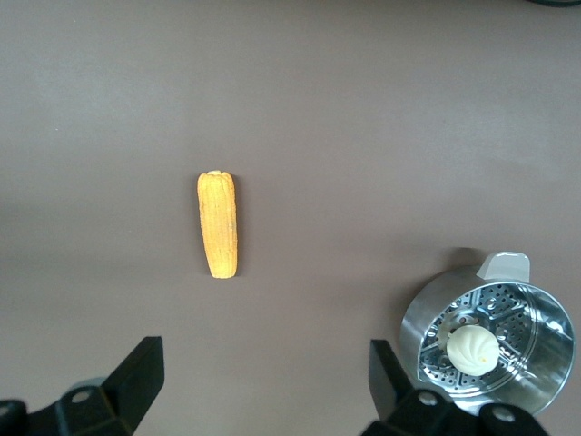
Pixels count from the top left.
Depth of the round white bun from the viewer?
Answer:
Roughly 538 millimetres from the viewpoint.
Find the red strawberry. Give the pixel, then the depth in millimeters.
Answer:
I can't find the red strawberry in this picture.
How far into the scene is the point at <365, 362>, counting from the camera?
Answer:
Depth: 584 millimetres.
